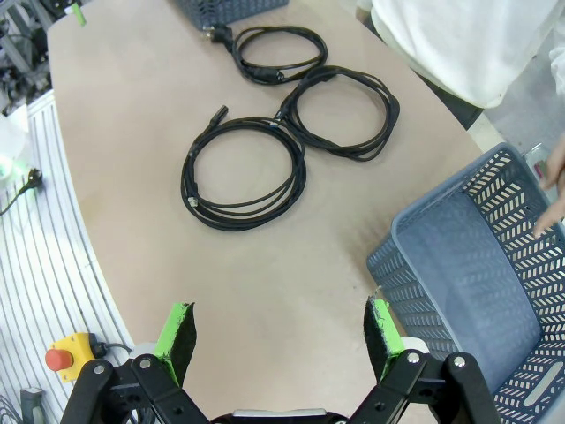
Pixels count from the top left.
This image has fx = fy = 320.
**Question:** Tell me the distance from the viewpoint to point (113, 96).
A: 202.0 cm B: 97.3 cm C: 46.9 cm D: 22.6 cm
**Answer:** C

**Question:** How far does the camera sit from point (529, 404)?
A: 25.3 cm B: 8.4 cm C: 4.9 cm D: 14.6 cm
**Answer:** A

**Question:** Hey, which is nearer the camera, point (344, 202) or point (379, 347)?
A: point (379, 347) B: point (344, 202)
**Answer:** A

